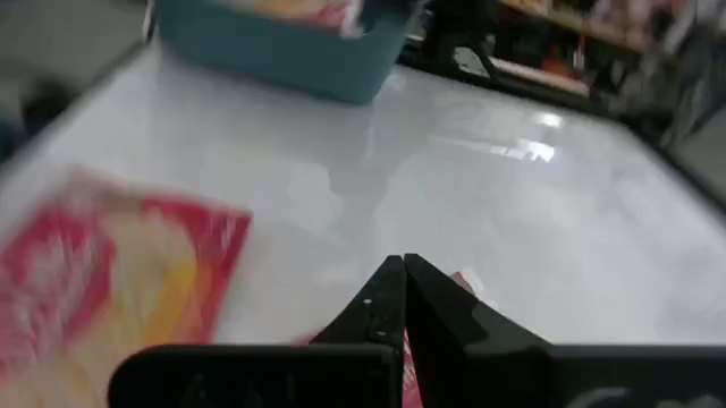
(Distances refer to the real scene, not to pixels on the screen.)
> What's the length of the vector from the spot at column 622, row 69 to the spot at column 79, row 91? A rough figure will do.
about 4.17 meters
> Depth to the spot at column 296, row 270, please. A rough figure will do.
about 0.23 meters
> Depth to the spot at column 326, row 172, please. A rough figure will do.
about 0.31 meters
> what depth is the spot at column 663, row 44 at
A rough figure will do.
about 2.97 meters
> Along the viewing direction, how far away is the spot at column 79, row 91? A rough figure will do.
about 0.30 meters
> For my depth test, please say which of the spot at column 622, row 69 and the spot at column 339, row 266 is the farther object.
the spot at column 622, row 69
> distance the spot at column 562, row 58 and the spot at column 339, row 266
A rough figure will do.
about 3.03 meters
